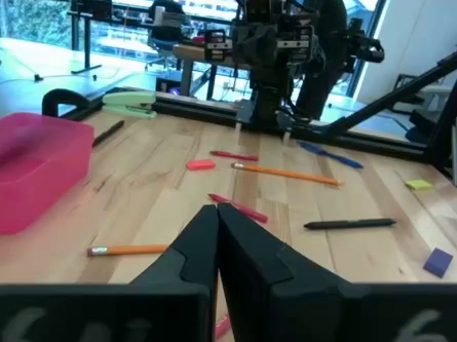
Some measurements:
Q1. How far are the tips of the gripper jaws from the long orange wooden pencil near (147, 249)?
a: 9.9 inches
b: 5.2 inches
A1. a

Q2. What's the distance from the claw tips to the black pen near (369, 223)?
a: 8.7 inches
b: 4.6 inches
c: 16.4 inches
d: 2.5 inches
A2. c

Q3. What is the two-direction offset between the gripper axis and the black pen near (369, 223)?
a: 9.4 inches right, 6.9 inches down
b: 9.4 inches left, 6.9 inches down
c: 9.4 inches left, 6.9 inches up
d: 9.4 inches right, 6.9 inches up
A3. a

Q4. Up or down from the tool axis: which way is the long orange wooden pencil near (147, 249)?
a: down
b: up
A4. a

